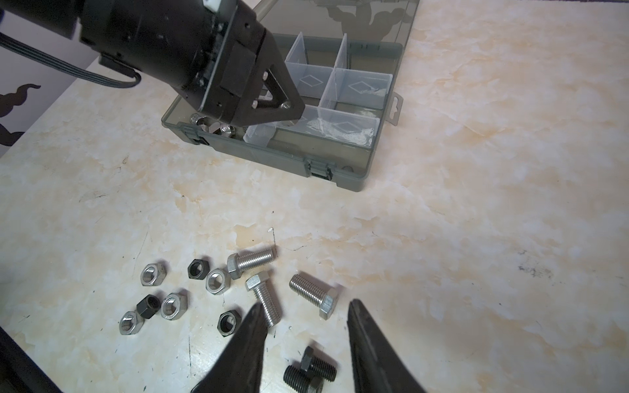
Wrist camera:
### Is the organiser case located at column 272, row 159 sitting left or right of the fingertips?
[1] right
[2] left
2

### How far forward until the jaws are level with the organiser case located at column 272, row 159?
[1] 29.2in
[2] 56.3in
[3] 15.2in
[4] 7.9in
4

